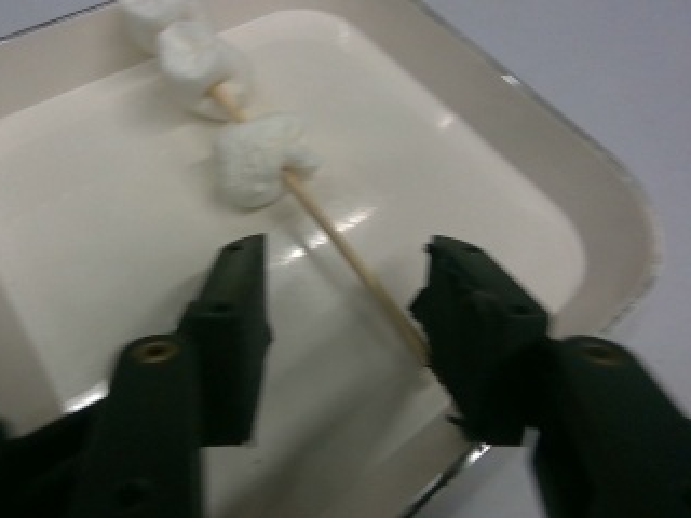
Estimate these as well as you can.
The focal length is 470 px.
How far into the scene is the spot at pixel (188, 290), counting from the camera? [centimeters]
11.3 cm
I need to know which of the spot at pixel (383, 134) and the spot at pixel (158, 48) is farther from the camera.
the spot at pixel (383, 134)
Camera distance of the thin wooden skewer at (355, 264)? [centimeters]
11.9 cm
